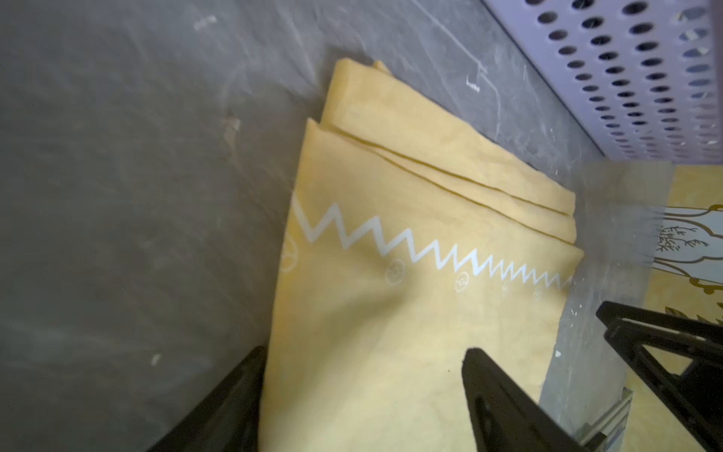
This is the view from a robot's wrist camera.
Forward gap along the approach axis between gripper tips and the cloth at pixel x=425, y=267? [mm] approximately 35 millimeters
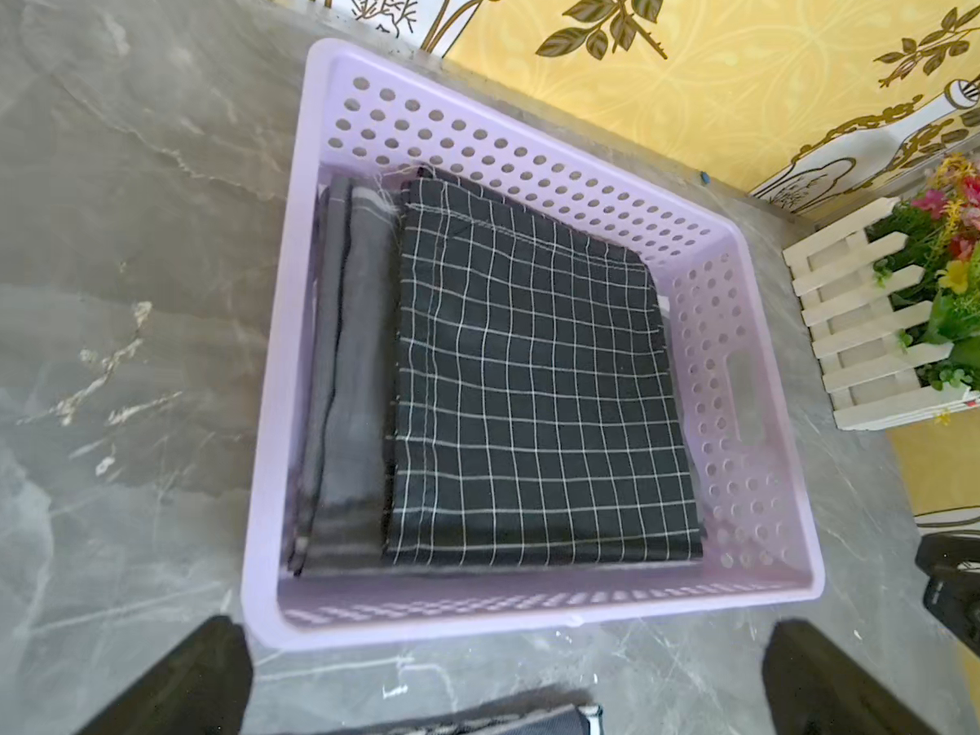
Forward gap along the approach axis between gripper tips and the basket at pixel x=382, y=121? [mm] approximately 269 millimeters
